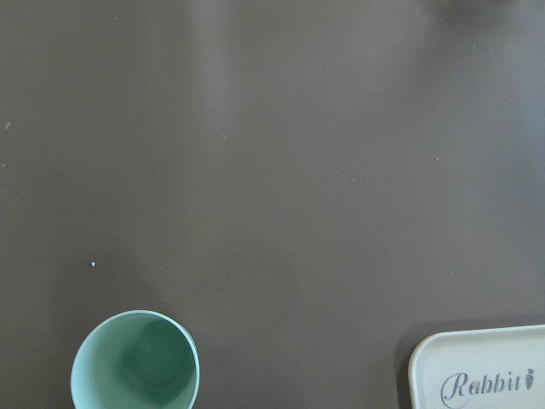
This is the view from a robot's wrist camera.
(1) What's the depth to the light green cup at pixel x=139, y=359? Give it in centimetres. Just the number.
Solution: 31.2
